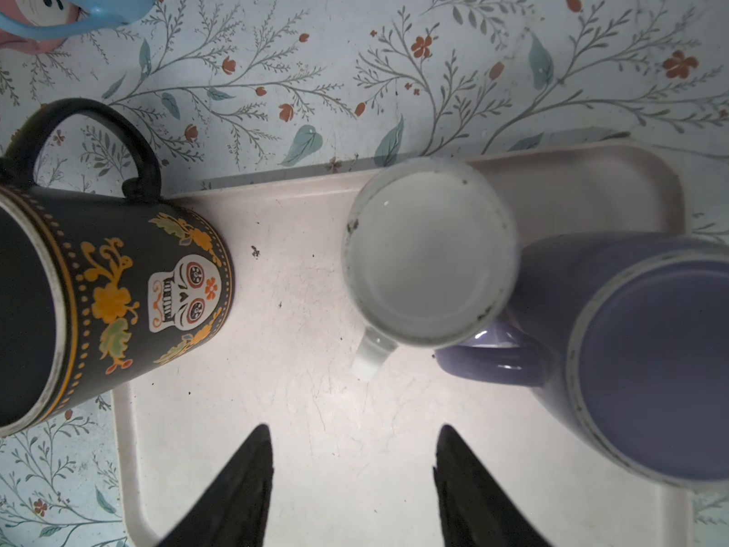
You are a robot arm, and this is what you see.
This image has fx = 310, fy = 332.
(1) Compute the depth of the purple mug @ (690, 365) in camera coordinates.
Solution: The purple mug @ (690, 365) sits about 10.1 cm away.
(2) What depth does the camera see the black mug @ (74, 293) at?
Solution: The black mug @ (74, 293) sits about 11.7 cm away.
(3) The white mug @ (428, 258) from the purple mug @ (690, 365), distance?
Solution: Roughly 8.9 cm in a straight line.
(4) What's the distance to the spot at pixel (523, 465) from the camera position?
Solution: The camera is 19.7 cm from the spot at pixel (523, 465).
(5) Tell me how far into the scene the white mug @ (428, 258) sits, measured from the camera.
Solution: The white mug @ (428, 258) sits about 9.7 cm away.
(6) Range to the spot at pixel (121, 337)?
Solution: Depth: 13.8 cm.
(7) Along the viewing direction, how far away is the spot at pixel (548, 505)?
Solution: The camera is 19.6 cm from the spot at pixel (548, 505).
